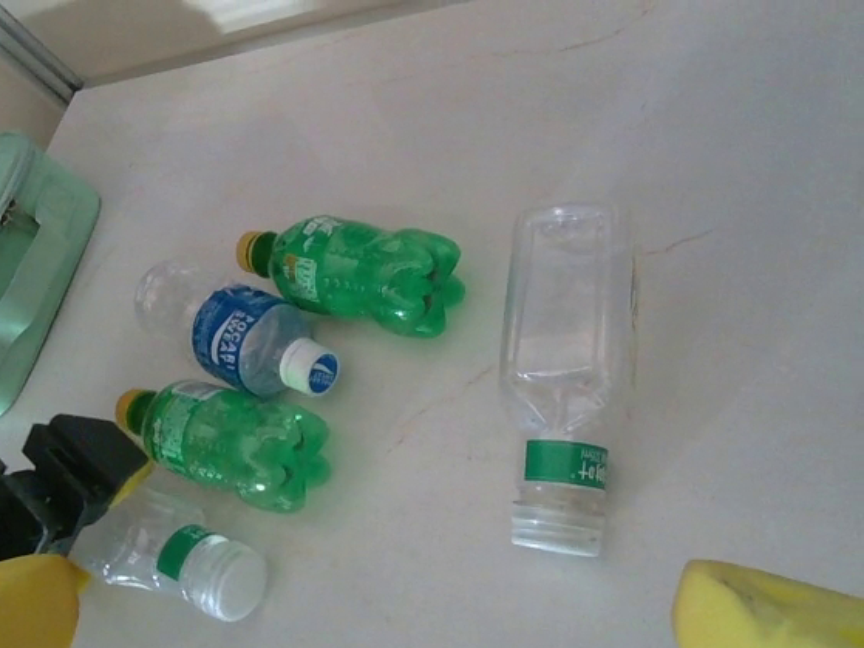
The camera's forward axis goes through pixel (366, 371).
1. From the gripper's fingertips, what is the position of the blue label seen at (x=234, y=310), in metres? Axes: x right, y down, z forward.
(-0.081, -0.071, 0.274)
2. Find the displacement vector from the gripper fingertips to the green bottle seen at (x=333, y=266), in metres, with components along the camera axes, x right, y down, z forward.
(-0.021, -0.094, 0.255)
